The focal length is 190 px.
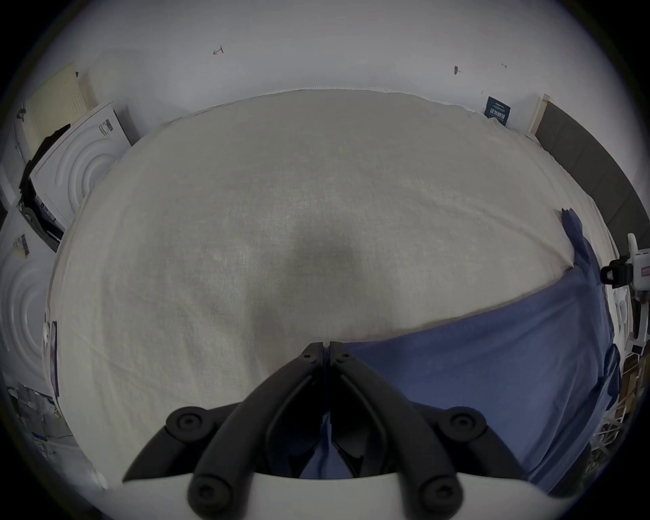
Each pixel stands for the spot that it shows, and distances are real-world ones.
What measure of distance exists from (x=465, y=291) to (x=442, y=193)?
102mm

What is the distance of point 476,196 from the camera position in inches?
7.10

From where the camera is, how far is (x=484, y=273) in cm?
13.7

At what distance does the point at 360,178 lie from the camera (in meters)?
0.152

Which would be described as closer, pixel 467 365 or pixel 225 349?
pixel 225 349

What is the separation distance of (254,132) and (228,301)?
167 mm

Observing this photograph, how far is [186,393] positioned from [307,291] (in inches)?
4.14

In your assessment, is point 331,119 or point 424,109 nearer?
point 331,119

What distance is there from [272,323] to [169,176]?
0.162m

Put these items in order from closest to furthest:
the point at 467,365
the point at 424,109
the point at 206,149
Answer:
the point at 467,365 → the point at 206,149 → the point at 424,109

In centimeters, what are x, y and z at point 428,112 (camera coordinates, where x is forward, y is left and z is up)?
(28.2, -21.3, 30.7)

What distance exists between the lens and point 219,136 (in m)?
0.154

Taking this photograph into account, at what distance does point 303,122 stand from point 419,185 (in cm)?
14.1

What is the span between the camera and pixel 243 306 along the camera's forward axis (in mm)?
102

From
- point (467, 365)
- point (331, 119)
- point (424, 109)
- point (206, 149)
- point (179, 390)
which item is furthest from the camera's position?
point (424, 109)

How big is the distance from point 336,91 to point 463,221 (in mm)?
283

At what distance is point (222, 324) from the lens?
9.6 cm

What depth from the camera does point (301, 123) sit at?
0.176 m

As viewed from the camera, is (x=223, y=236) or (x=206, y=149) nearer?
(x=223, y=236)

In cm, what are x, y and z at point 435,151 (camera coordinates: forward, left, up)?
(20.3, -14.7, 14.6)

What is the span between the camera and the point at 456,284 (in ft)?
0.418

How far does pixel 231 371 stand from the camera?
0.087 m

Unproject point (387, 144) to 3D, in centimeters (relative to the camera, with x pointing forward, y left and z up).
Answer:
(18.3, -7.0, 13.1)
